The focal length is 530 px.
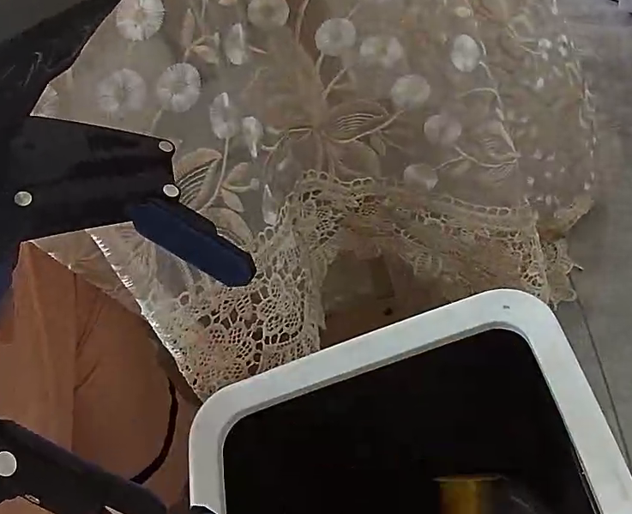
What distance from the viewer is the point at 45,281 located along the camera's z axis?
33.1 centimetres

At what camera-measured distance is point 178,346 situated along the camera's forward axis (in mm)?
282

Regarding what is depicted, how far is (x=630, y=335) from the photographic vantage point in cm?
50.8

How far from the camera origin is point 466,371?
277 millimetres

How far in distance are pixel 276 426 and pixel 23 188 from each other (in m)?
0.191

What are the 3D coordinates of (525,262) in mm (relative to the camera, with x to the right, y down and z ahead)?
(157, 1, 378)

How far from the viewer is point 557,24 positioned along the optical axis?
460 millimetres

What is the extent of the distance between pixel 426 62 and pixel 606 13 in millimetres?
1143

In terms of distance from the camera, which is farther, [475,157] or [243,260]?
[475,157]

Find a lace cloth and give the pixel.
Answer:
[336, 61]

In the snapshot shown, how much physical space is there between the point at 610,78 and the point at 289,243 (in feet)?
2.836

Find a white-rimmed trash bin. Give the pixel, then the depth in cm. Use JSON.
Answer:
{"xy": [593, 420], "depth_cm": 19.4}

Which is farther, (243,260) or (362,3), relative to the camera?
(362,3)

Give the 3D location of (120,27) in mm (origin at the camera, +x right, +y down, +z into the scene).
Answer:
(-95, -110, 219)

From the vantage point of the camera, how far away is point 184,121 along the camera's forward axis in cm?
25.1

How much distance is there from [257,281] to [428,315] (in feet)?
0.320

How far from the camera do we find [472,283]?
410 millimetres

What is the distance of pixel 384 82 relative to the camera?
310 millimetres

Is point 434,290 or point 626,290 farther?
point 626,290
